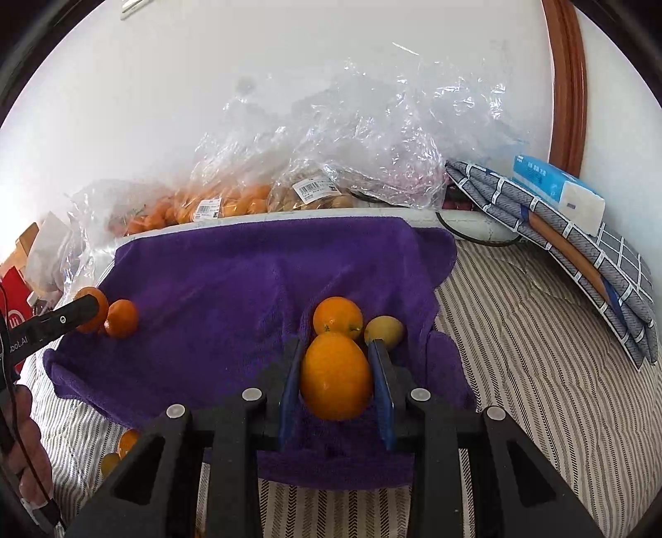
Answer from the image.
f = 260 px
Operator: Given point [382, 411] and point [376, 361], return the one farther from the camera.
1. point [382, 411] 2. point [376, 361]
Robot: 2.
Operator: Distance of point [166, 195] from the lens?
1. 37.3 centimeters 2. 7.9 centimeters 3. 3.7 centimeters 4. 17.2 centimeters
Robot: 1.
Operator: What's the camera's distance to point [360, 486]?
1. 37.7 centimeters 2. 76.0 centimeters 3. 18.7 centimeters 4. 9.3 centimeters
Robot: 4.
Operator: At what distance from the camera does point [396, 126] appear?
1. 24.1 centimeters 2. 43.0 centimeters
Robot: 1.
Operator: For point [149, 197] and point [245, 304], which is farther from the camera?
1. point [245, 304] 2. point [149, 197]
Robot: 2.
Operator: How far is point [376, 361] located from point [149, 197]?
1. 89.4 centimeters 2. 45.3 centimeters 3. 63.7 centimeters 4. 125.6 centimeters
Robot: 2.
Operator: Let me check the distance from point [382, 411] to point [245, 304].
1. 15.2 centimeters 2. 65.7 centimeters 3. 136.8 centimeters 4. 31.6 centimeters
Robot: 1.
